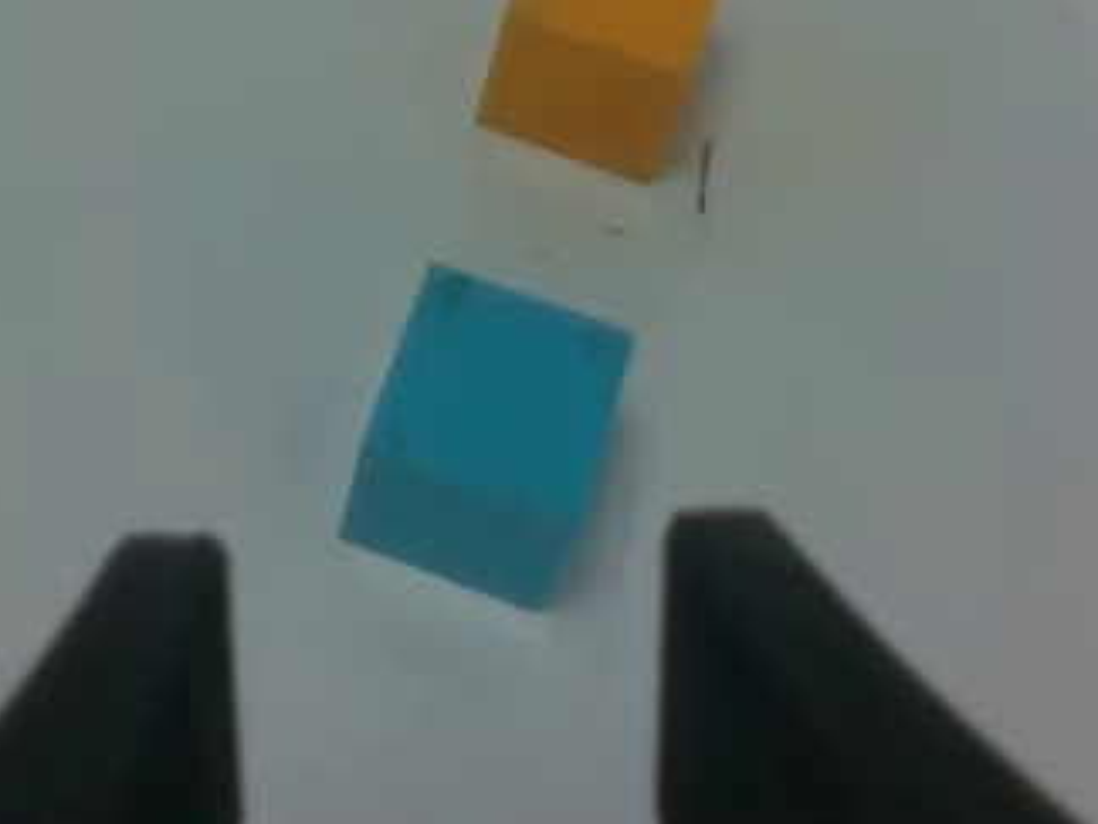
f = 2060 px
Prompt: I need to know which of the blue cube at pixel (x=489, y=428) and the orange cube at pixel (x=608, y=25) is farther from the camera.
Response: The orange cube

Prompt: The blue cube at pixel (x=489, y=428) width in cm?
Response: 4.2 centimetres

